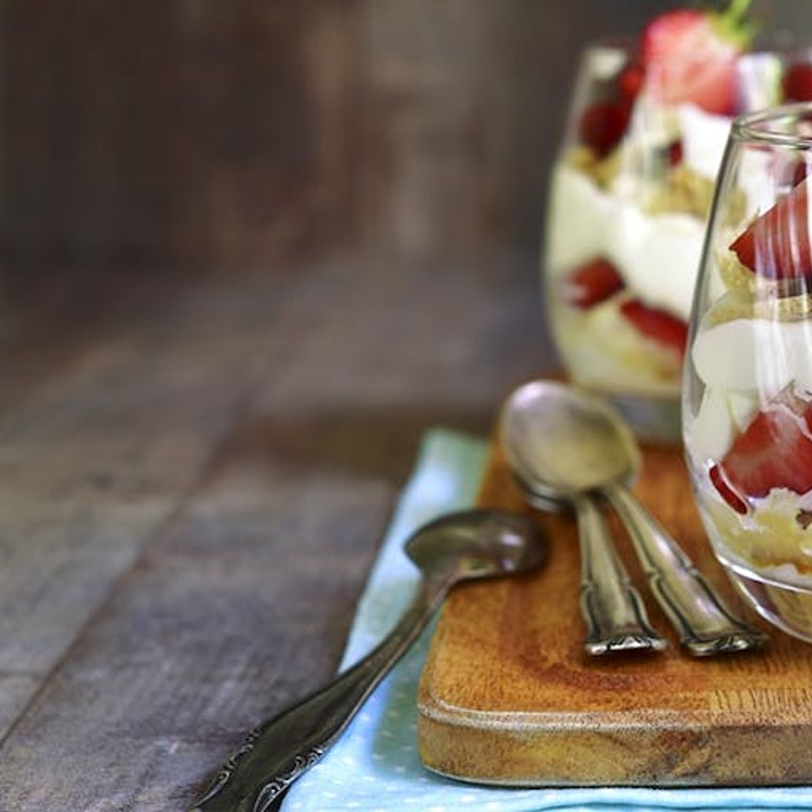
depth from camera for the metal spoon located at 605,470 24.0 in.
